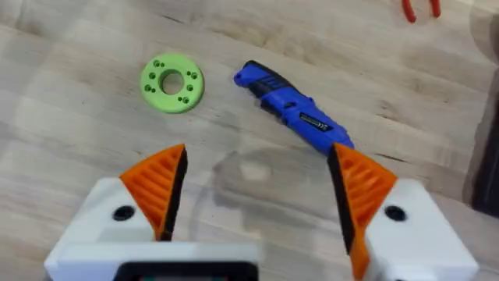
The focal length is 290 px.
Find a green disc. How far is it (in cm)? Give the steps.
Pixel: (168, 63)
Opposite edges: (140, 83), (203, 83)
Span in pixels = 203 - 140 = 63 px
Physical span: about 9.1 cm
Distance = focal length * physical span / span in pixels = 290 * 9.1 / 63 = 41.9 cm
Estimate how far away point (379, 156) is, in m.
0.45
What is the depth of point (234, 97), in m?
0.44
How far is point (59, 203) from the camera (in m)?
0.41
